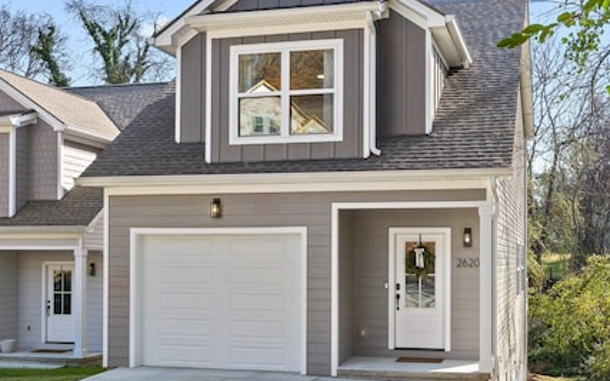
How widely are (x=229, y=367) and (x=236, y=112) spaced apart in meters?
3.89

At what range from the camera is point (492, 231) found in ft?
35.0

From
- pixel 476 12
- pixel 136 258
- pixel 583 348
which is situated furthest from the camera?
pixel 583 348

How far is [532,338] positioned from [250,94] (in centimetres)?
1339

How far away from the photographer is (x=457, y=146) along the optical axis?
11055 mm

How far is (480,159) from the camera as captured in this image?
1059cm

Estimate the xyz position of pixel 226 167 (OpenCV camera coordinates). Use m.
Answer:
(-1.18, -0.35, 11.86)

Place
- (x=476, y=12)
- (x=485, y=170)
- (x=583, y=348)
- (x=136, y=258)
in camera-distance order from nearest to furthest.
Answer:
(x=485, y=170)
(x=136, y=258)
(x=476, y=12)
(x=583, y=348)

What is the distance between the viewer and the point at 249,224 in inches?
466

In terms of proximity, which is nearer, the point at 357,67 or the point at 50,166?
the point at 357,67

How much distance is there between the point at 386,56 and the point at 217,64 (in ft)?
8.56

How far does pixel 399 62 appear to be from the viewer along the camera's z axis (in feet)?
38.8

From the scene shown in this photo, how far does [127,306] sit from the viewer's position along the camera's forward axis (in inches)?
484

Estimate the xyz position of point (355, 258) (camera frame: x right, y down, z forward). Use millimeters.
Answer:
(791, 1081, 12303)

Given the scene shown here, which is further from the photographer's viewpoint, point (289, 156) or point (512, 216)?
point (512, 216)

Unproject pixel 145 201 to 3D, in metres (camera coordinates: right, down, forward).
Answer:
(-2.49, 0.18, 12.38)

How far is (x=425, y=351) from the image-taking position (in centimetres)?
1204

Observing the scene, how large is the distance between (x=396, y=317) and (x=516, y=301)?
177 inches

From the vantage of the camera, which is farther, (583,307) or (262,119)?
(583,307)

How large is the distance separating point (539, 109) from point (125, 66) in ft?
68.2

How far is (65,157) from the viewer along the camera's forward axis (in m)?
17.6

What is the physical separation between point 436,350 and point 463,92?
4224 mm

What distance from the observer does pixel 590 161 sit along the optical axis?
24062 millimetres
